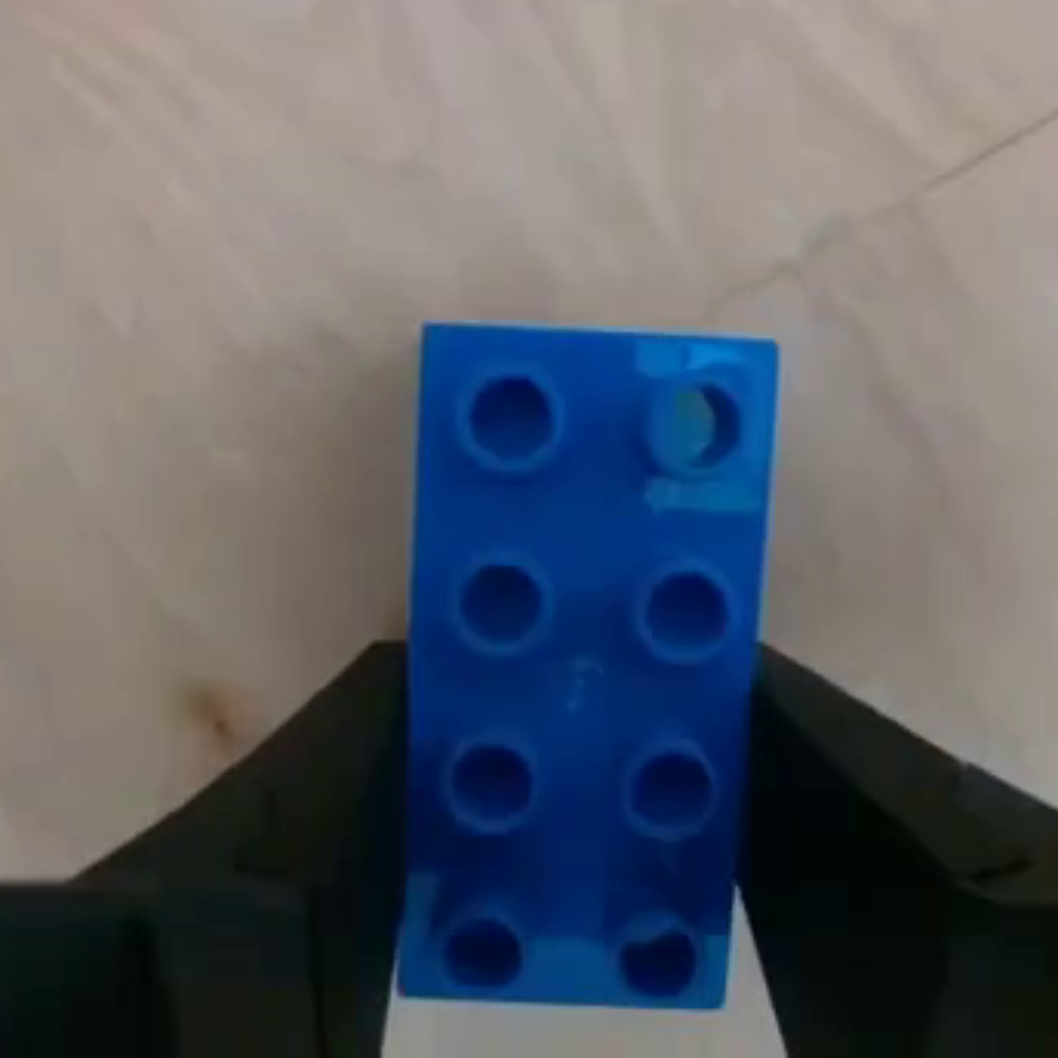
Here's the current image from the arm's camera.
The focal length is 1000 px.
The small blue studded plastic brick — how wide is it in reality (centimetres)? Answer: 3.0
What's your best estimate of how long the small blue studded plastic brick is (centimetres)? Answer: 6.1
